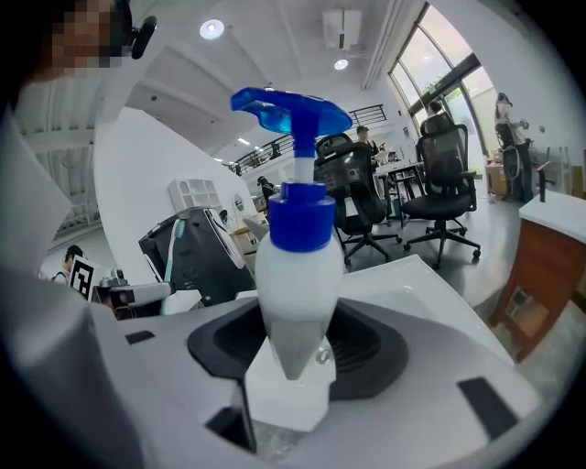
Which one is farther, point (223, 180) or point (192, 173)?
point (223, 180)

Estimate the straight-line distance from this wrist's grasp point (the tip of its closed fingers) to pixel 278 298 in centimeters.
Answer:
5.4

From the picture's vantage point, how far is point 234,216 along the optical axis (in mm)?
3301

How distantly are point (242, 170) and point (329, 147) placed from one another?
6.525 metres

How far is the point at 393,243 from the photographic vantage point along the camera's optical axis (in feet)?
4.311

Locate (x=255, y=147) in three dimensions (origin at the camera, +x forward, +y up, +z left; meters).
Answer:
(5.823, 3.962, 1.967)

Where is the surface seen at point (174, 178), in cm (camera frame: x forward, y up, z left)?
(201.4, 99.5, 233.5)

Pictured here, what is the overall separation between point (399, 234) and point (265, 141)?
21.620 ft

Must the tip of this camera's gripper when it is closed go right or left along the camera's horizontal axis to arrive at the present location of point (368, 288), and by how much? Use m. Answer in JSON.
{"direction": "right", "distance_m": 0.209}

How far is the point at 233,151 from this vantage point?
231.45 inches

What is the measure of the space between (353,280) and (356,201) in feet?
2.612

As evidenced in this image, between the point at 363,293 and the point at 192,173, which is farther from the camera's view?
the point at 192,173

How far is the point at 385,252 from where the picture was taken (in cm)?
109.3

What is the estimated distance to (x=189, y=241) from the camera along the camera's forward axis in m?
0.999

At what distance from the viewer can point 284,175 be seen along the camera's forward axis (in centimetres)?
591.6

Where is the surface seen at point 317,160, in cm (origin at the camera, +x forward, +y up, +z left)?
(101.6, 55.1, -15.7)

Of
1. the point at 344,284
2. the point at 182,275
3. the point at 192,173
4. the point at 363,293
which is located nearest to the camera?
the point at 363,293

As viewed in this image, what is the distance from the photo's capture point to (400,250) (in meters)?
1.147

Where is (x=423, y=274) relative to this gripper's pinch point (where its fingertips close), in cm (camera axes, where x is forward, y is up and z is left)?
(18.7, -6.9, -35.6)

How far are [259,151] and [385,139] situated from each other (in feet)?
18.232

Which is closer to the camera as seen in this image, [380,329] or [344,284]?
[380,329]

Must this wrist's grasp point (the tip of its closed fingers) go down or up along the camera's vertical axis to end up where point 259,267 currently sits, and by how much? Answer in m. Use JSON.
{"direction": "up", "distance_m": 0.036}

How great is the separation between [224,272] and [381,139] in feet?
21.858

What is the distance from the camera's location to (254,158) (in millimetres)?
6004

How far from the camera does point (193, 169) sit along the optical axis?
2.523 m

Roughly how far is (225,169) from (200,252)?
3.603 metres

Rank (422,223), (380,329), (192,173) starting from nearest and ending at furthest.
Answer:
1. (380,329)
2. (422,223)
3. (192,173)
